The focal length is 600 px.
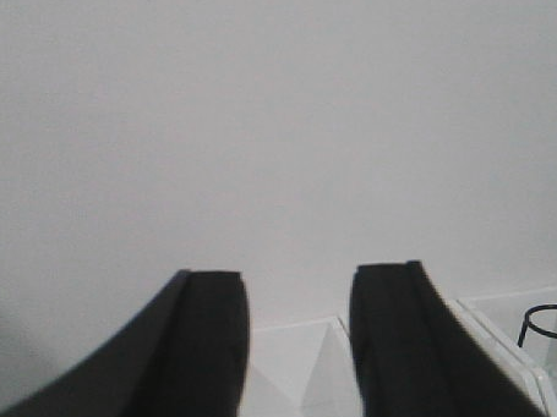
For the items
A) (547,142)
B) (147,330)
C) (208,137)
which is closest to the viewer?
(147,330)

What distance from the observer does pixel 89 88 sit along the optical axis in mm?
662

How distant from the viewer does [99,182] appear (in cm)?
68.8

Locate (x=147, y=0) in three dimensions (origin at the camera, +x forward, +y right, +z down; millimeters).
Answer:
(648, -143, -227)

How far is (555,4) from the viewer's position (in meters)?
0.717

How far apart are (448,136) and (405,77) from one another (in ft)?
0.307

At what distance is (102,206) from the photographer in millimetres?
695

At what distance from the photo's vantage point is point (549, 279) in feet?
2.672

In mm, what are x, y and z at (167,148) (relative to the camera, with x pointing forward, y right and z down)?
(690, -127, -69)

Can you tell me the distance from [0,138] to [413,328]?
2.159 ft

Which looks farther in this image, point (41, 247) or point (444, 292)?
point (444, 292)

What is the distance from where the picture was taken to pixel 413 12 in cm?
69.3

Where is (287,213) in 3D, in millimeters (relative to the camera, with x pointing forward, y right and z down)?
(731, 10, 6)

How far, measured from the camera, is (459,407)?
76 mm

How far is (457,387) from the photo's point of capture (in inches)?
3.15

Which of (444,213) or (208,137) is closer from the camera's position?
(208,137)

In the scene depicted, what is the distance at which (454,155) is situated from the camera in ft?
2.453

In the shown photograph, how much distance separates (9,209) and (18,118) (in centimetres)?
10.2

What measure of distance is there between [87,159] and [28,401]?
63.4 cm

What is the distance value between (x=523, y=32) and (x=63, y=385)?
0.758 metres

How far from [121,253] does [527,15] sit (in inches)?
22.21

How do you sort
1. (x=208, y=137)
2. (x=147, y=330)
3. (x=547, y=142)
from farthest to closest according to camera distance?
(x=547, y=142) → (x=208, y=137) → (x=147, y=330)
